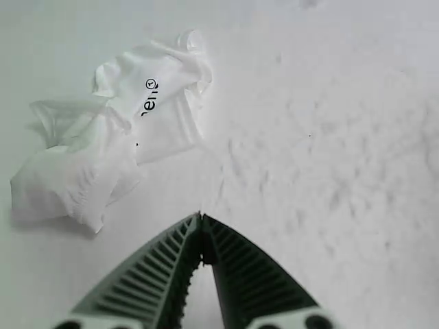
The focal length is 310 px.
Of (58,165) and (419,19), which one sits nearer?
(58,165)

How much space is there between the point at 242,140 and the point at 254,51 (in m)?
0.11

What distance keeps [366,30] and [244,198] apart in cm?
22.9

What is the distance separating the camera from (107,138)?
1.029ft

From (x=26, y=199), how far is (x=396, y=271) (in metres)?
0.34

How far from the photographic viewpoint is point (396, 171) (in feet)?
0.96

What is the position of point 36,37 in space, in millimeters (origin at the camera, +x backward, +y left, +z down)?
(-417, 247, -171)

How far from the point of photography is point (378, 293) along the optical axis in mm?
267

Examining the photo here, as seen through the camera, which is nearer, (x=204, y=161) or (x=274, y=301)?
(x=274, y=301)

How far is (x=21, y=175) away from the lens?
0.928 feet

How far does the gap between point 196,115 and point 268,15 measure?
0.15 metres

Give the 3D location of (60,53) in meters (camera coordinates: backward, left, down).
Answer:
(-0.401, 0.206, -0.143)

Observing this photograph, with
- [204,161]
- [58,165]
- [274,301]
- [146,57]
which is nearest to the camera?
[274,301]

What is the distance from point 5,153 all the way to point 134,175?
0.555ft

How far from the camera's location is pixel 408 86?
31.4cm

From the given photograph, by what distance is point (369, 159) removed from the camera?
30.0 centimetres

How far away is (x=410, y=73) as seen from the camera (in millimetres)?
318

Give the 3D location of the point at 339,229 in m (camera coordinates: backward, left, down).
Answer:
(-0.287, -0.110, 0.060)

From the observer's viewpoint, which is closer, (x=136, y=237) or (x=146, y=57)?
(x=136, y=237)

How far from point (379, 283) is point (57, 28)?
478 millimetres

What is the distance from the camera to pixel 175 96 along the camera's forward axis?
1.094ft

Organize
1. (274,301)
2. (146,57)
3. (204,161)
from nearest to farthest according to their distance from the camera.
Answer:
(274,301) → (204,161) → (146,57)

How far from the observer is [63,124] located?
1.120 feet
